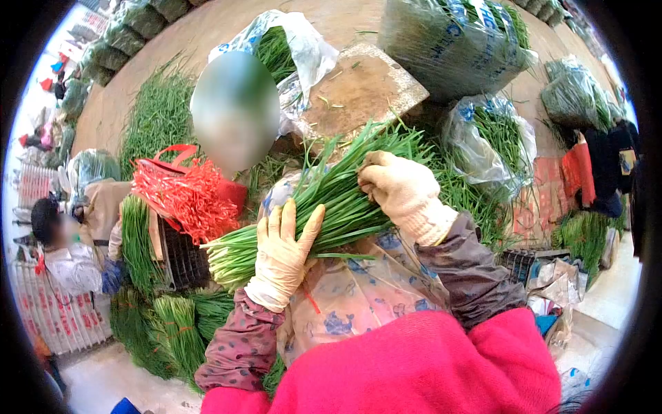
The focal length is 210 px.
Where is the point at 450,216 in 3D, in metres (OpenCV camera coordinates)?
(0.162, 0.010, 0.239)

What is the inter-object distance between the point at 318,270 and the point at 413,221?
0.208 meters

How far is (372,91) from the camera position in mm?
595

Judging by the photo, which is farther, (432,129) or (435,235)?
(432,129)

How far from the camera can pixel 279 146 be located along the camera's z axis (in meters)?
0.890

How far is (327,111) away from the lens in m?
0.605

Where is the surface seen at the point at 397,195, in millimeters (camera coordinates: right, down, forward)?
(88, -16, 248)

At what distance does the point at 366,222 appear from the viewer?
33.9cm

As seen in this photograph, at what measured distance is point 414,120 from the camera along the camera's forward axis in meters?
0.811

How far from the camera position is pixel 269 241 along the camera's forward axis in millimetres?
312

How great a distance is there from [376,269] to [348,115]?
1.507 ft

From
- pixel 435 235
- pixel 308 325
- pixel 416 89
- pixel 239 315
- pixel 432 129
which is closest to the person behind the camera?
pixel 435 235

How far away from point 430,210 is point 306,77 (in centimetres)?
57.6

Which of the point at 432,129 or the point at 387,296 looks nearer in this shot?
the point at 387,296

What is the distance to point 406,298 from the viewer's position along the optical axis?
0.294m

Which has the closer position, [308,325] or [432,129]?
[308,325]

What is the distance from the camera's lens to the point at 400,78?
0.581 m

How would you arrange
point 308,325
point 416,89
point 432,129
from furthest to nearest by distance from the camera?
point 432,129 → point 416,89 → point 308,325

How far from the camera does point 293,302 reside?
35.0cm

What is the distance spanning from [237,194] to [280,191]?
1.537 ft

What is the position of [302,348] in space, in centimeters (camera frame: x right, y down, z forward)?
(-3.7, 22.9, 29.2)

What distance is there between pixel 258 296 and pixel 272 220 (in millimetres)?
121

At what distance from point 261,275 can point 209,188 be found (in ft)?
0.996
